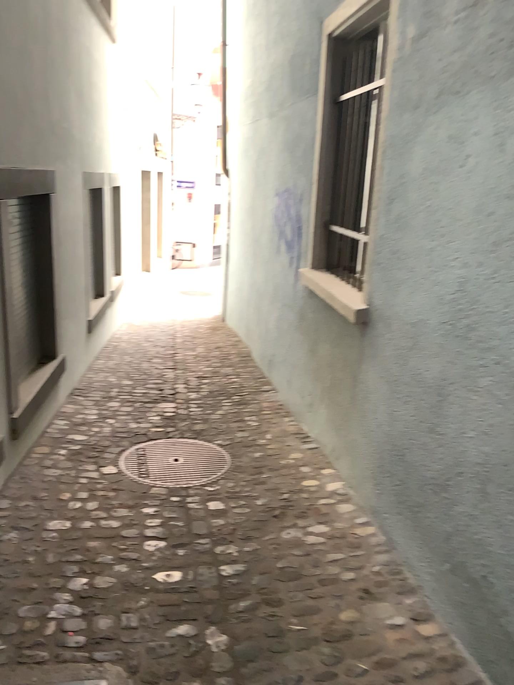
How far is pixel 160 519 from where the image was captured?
9.27ft

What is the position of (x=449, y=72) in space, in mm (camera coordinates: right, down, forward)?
(731, -992, 2152)

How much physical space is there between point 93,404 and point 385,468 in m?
2.52

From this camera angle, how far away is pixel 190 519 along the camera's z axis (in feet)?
9.33

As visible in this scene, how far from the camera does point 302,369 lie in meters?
4.19

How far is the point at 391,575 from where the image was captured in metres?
2.40

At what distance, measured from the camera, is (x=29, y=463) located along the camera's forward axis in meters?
3.29

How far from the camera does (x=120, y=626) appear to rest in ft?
6.84

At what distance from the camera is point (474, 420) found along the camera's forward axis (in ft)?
6.37

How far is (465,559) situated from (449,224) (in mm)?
1201

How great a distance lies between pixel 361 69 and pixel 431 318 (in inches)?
92.1

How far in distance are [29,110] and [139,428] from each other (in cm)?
213

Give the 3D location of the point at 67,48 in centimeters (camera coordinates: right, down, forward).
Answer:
(-137, -208, 414)

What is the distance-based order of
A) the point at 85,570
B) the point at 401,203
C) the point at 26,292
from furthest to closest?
the point at 26,292 → the point at 401,203 → the point at 85,570

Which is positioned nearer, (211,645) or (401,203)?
(211,645)

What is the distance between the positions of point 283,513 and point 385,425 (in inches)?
27.6

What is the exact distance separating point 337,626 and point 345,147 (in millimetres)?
3121

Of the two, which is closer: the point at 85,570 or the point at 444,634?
the point at 444,634

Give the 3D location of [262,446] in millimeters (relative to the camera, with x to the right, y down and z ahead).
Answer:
(42, 743, 3787)

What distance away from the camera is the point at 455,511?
205cm

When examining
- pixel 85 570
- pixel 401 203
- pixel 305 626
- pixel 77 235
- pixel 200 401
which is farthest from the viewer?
pixel 200 401

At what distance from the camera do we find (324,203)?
13.6 feet

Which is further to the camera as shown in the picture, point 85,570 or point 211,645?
point 85,570
